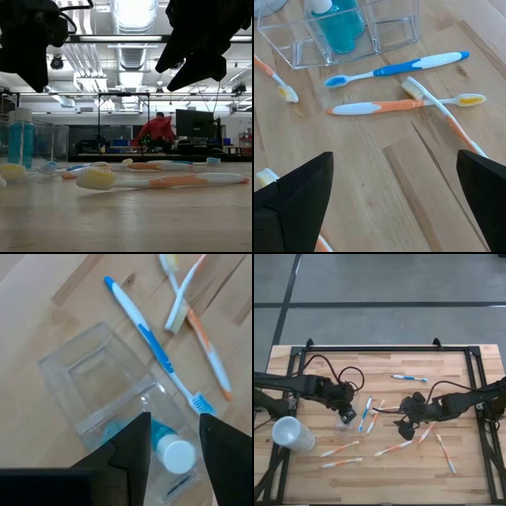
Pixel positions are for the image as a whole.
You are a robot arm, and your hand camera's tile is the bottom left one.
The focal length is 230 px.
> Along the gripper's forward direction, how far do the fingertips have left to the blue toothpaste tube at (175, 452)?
roughly 1.1 inches
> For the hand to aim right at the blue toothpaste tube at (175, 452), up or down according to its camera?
down
